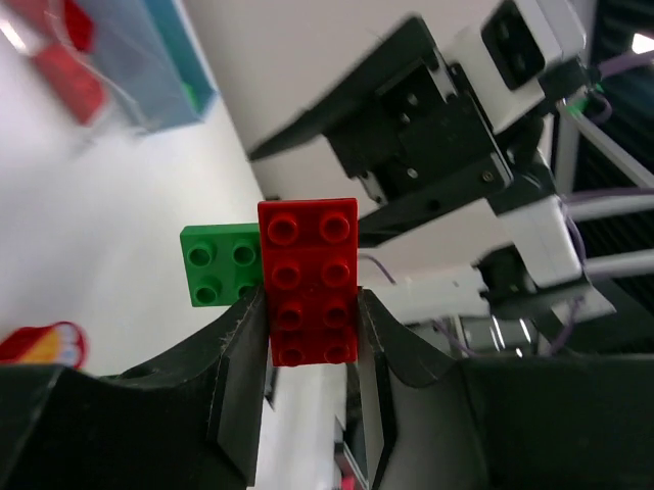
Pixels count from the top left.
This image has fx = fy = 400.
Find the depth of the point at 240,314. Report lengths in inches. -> 4.4 inches, roughly.
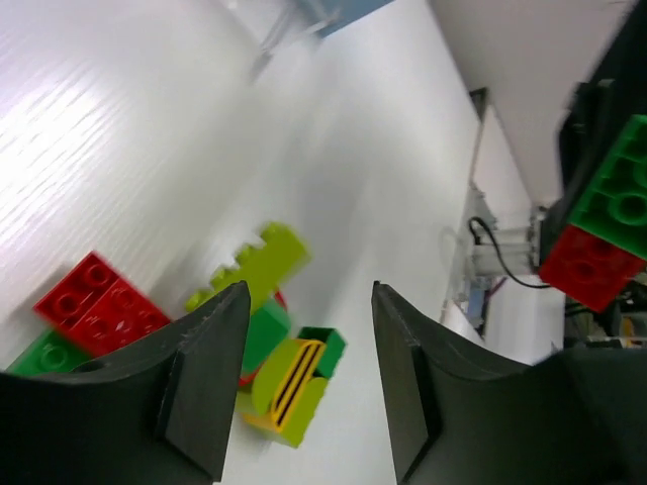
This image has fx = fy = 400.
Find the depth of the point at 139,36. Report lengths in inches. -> 8.8 inches, roughly.
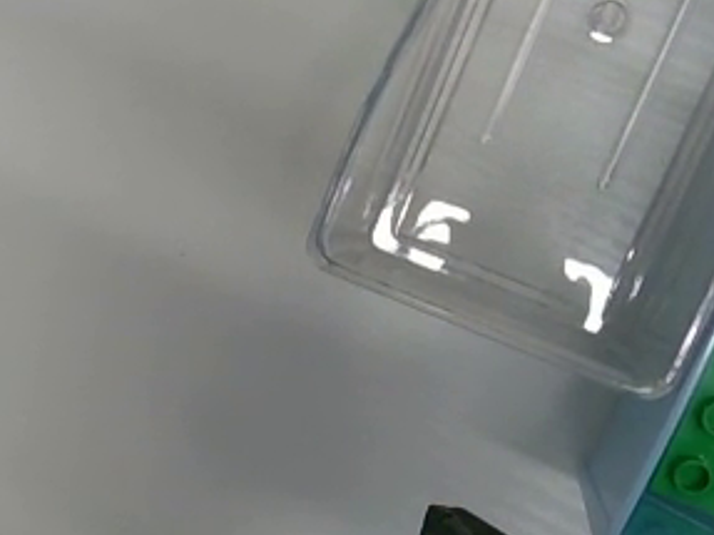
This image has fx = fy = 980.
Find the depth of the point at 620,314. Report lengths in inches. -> 10.5 inches, roughly.
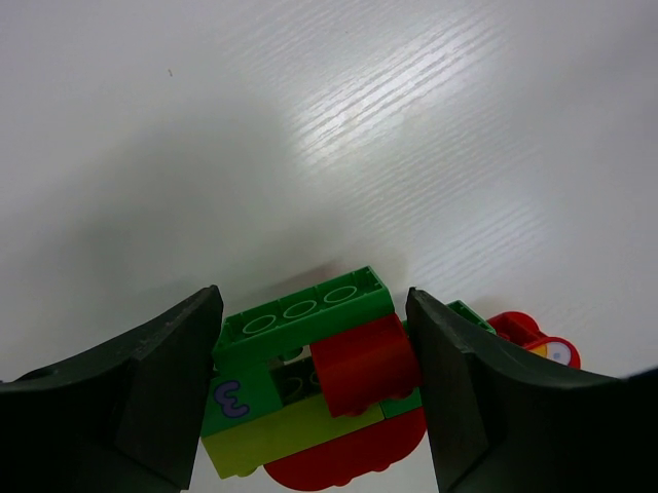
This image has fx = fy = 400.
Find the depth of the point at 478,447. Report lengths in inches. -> 3.1 inches, roughly.
